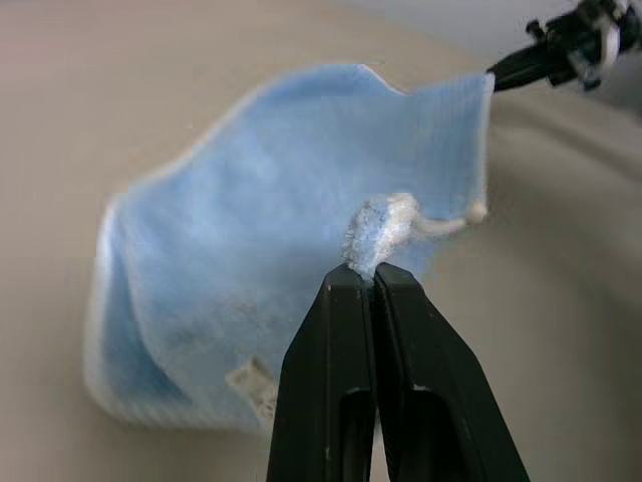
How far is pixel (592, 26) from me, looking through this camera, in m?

That's 0.293 metres.

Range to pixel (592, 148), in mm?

I'd estimate 403 millimetres.

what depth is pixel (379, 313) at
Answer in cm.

Close to 7.6 centimetres.

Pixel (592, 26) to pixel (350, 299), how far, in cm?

Close to 34.2 centimetres.

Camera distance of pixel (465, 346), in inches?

Estimated at 2.6 inches.

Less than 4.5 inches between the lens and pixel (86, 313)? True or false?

False.

